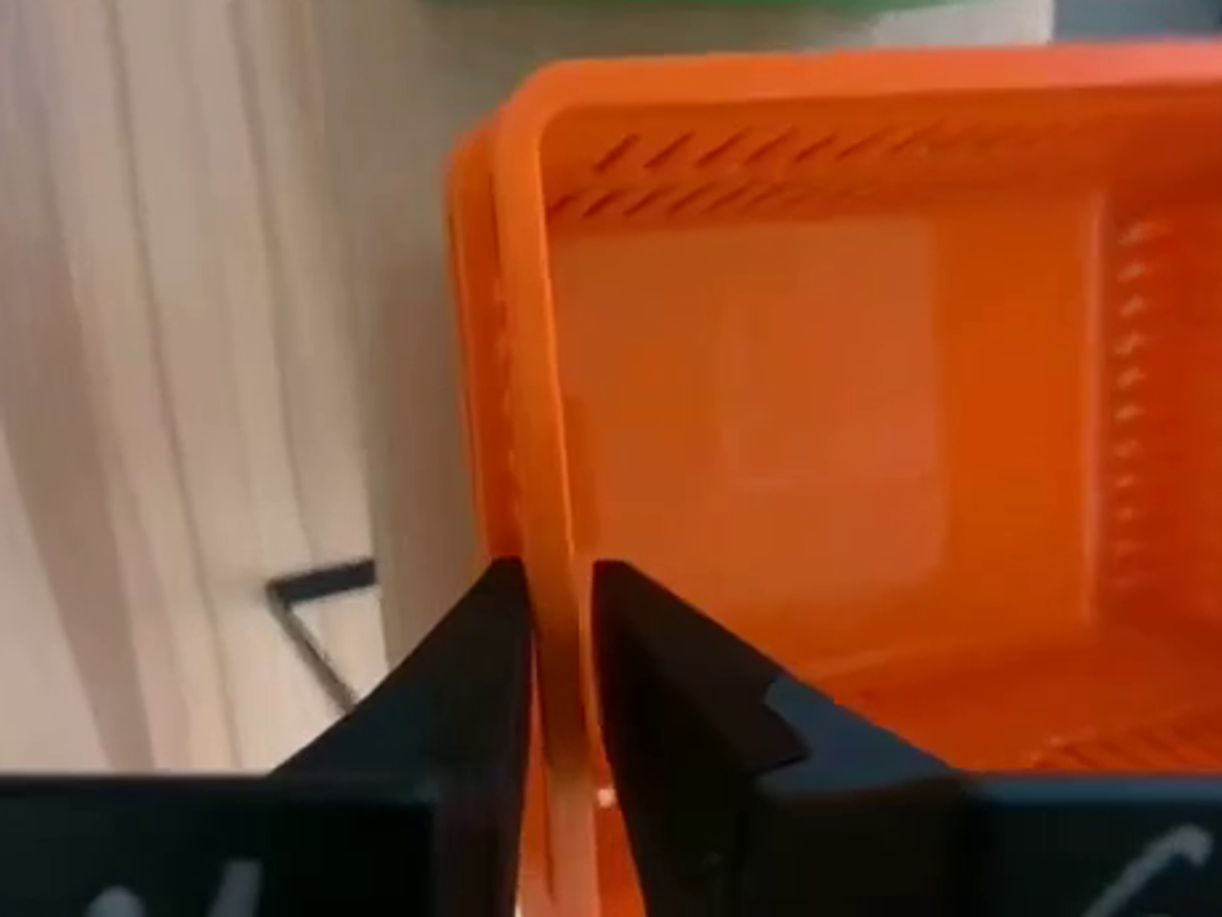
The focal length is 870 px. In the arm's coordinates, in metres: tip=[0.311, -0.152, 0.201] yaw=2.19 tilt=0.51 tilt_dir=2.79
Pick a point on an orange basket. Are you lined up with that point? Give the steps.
Orange basket: pixel (904, 301)
Where the gripper would land: (416, 516)
Gap right in the picture ≈ 0.104 m
Gap up in the picture ≈ 0.044 m
Picture right, in the arm's axes = (cos(yaw), sin(yaw)) = (cos(2.19), sin(2.19)) = (-0.580, 0.814)
Picture up, in the arm's axes = (-sin(yaw), cos(yaw)) = (-0.814, -0.580)
Move = gap right · picture right + gap up · picture up = 0.104 · (-0.580, 0.814) + 0.044 · (-0.814, -0.580) = (-0.096, 0.059) m
New position = tip + move = (0.311, -0.152) + (-0.096, 0.059) = (0.215, -0.093) m
Distance to move = √((-0.096)² + 0.059²) = 0.113 m
Lined up (within 0.02 m)? 0.113 ≥ 0.02, so no
